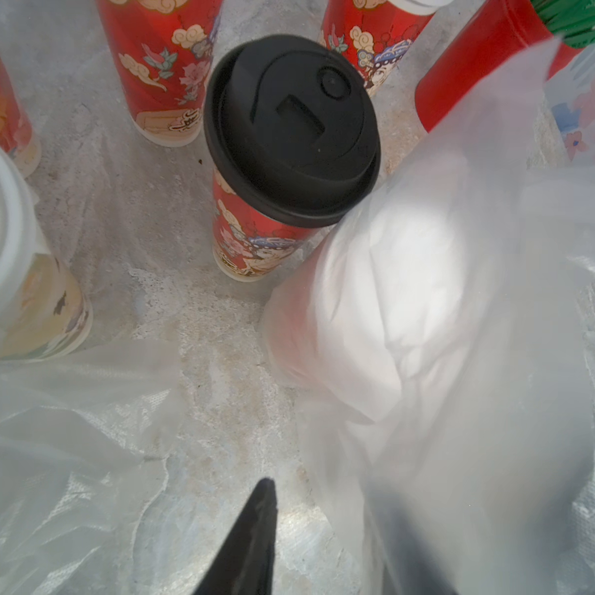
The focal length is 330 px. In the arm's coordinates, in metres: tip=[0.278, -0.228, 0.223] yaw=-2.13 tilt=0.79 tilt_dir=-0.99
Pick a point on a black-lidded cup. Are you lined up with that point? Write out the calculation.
Black-lidded cup: at (291, 131)
Where the gripper would land if it went straight down: (233, 422)
Gap right in the image ≈ -0.007 m, after correcting for the viewing angle (in raw pixels, the point is right of the landing spot)
Gap up in the image ≈ 0.126 m
Image right, in the arm's axes = (cos(yaw), sin(yaw)) = (cos(-2.13), sin(-2.13)) = (-0.531, -0.848)
Image up, in the arm's axes = (-sin(yaw), cos(yaw)) = (0.848, -0.531)
Move = gap right * image right + gap up * image up = -0.007 * (-0.531, -0.848) + 0.126 * (0.848, -0.531) = (0.111, -0.061) m
New position = tip + move = (0.278, -0.228) + (0.111, -0.061) = (0.389, -0.289) m
Length of the move = sqrt(0.111^2 + (-0.061)^2) = 0.127 m
Lined up (within 0.02 m)? 0.127 >= 0.02, so no
